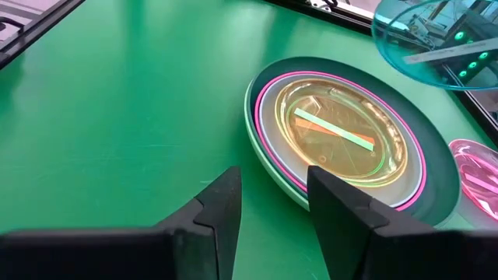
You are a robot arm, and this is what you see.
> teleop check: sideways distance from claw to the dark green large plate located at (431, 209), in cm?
Best guess: 15.8 cm to the right.
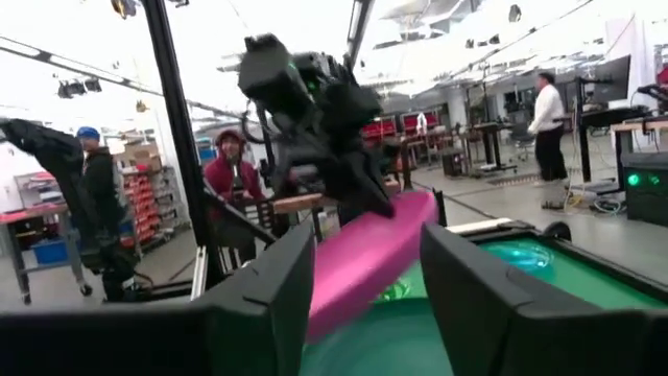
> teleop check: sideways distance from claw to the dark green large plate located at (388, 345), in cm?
Best guess: 5.6 cm to the right.
